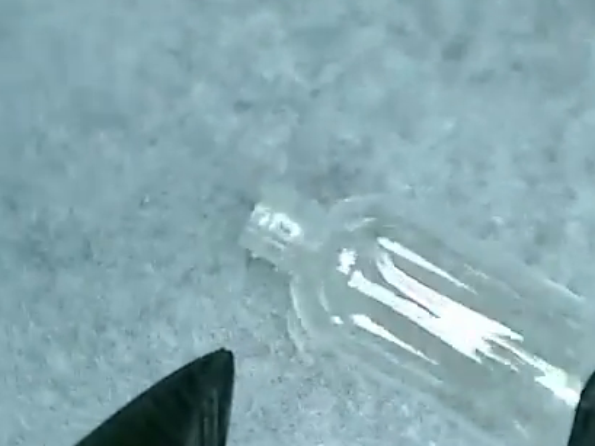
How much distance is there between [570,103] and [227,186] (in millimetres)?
90

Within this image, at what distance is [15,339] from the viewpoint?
21.2 centimetres

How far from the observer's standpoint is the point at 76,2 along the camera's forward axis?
0.564ft

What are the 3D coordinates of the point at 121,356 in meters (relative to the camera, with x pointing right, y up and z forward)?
(-0.056, -0.043, 0.207)

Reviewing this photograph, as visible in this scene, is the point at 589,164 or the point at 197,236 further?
the point at 197,236

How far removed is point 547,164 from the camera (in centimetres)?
16.5

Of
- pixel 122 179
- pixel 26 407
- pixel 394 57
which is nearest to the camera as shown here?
pixel 394 57

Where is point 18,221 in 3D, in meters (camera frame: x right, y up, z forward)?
(-0.084, 0.000, 0.197)

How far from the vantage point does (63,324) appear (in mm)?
207

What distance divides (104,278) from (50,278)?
0.70 inches

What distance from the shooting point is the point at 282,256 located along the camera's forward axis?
0.186 meters

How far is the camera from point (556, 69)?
0.516 ft

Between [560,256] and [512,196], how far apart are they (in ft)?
0.068

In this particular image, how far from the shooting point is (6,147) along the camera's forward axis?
18.9 cm

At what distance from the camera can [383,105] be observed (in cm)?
16.7

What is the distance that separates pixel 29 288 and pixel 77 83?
68 mm

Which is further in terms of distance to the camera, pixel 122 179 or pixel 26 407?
pixel 26 407
